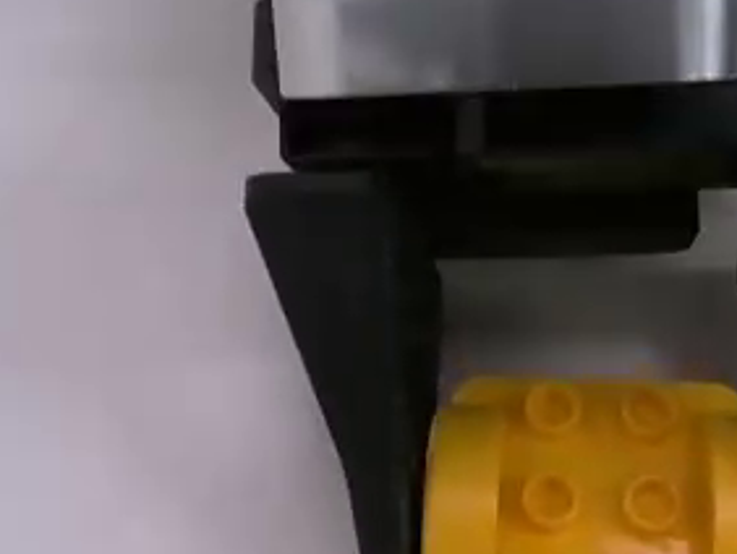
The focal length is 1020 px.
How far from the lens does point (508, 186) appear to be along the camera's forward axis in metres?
0.167

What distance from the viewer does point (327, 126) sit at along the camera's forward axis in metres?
0.150

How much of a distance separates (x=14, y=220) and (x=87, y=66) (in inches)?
1.81

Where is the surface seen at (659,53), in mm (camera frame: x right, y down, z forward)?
(25, -19, 84)

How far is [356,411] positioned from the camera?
0.150 m

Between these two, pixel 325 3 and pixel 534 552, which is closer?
pixel 325 3

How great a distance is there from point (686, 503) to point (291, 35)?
97mm

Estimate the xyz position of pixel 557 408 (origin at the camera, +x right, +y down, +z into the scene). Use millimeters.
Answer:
(30, 21, 160)

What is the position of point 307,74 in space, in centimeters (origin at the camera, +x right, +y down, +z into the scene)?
(-0.5, -1.8, 9.4)

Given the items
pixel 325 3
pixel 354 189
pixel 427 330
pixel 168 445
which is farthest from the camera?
pixel 168 445

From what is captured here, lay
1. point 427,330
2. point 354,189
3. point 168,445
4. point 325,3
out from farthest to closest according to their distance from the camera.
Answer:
1. point 168,445
2. point 427,330
3. point 354,189
4. point 325,3

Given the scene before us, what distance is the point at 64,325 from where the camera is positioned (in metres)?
0.216

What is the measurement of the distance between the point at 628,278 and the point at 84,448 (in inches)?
4.42

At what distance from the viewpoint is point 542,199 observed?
0.179m

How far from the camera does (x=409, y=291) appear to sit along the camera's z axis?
157 millimetres

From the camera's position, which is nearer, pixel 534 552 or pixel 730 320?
pixel 534 552

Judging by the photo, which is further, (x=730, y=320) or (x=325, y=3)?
(x=730, y=320)

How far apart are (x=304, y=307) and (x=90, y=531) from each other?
7.3 cm

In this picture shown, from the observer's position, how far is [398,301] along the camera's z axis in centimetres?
15.0

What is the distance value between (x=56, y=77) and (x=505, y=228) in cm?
12.7

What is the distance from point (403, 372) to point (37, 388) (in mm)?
91

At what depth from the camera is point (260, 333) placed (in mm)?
211

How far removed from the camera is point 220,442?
198mm
